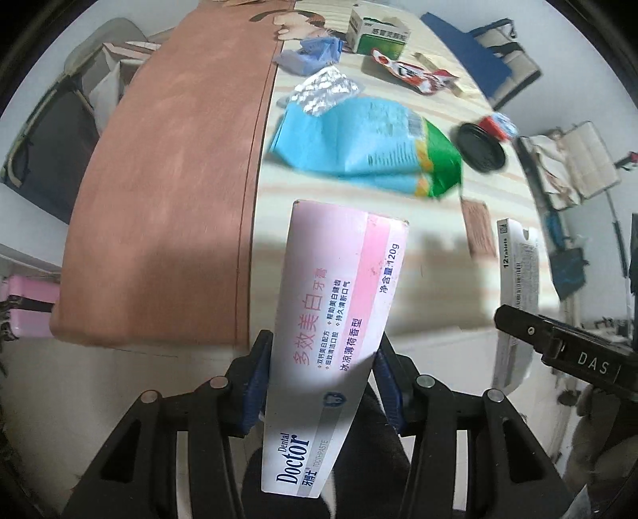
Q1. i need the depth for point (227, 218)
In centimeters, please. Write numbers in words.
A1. twenty-five centimetres

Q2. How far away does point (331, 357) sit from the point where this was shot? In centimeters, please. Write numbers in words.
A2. nine centimetres

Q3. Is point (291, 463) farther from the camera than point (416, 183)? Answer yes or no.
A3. no

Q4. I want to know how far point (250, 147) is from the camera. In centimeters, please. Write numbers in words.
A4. twenty-seven centimetres

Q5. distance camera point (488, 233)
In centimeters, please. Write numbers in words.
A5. twenty-nine centimetres

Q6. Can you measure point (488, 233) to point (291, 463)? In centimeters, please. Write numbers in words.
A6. thirty-five centimetres

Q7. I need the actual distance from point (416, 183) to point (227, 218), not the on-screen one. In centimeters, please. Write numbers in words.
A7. twenty-two centimetres

